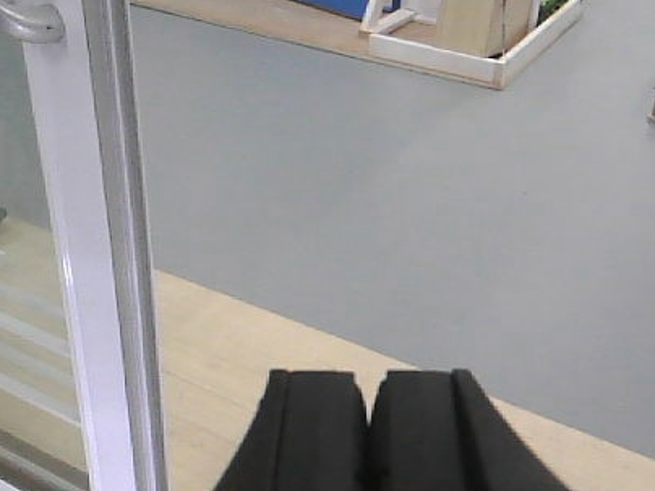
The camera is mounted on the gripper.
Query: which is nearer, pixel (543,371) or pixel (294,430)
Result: Pixel (294,430).
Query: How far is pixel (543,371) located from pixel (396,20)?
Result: 7.0 feet.
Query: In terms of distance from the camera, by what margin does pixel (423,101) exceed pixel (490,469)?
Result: 8.5 feet.
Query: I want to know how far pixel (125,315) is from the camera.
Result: 2.8 feet.
